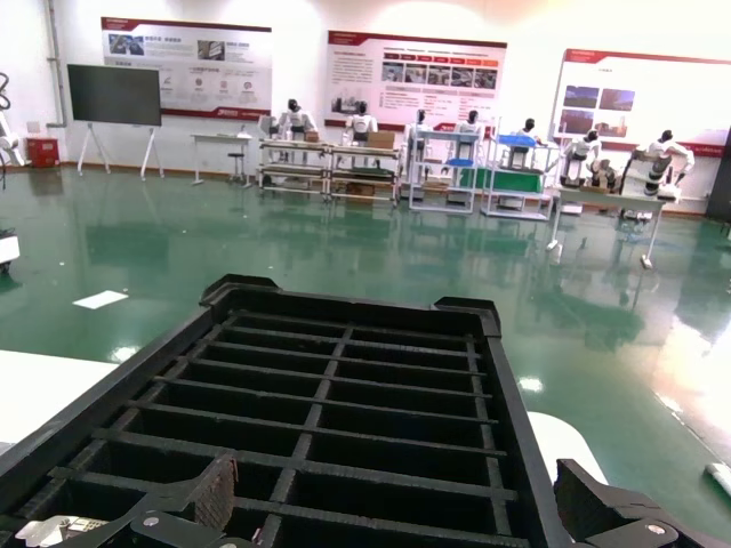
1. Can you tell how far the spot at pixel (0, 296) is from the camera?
approximately 2.49 m
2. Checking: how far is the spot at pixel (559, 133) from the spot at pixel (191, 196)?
approximately 4.74 m
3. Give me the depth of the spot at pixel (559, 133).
approximately 5.82 m
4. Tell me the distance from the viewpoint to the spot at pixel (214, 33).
approximately 5.89 m
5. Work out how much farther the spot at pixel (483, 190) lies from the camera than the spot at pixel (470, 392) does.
approximately 4.97 m
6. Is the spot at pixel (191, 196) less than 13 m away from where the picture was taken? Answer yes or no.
yes
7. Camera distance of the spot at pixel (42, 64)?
approximately 5.80 m
